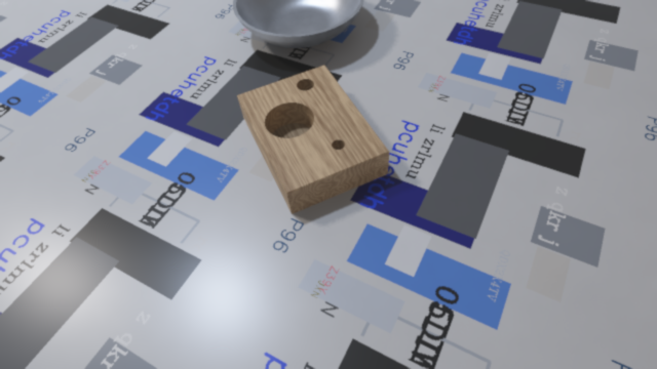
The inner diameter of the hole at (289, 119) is 3.5 centimetres.
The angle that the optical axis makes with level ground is 54°.
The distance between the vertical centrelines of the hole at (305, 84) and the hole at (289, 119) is 3.7 centimetres.
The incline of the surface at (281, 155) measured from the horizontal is 0°.
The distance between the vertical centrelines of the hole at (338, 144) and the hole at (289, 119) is 4.2 centimetres.
